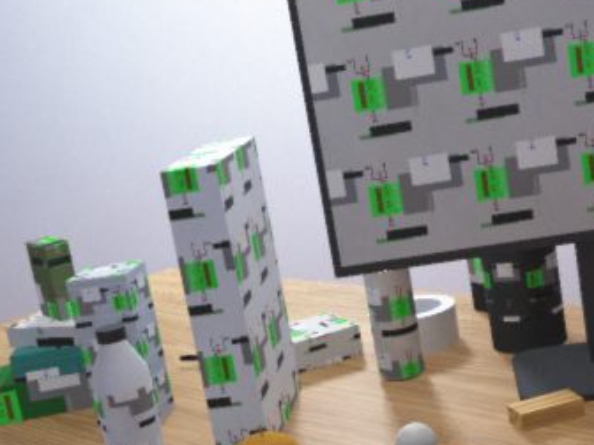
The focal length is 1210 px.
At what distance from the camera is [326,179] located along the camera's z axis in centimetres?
125.9

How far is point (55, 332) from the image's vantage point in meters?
1.456

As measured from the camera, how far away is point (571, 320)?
4.840 feet

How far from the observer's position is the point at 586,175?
4.032ft

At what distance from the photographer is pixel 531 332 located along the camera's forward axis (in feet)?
4.503

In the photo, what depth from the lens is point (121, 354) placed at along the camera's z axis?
3.930 feet

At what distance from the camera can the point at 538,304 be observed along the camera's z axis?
1.367m

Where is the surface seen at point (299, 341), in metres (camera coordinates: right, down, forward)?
(0.003, 0.144, 1.455)

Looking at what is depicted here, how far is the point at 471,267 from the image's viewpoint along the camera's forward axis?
1582 mm

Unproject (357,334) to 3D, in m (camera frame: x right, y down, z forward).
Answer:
(0.075, 0.139, 1.484)

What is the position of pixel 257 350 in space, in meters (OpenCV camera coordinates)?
(-0.040, 0.128, 1.206)

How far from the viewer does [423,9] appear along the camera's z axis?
1.215 meters
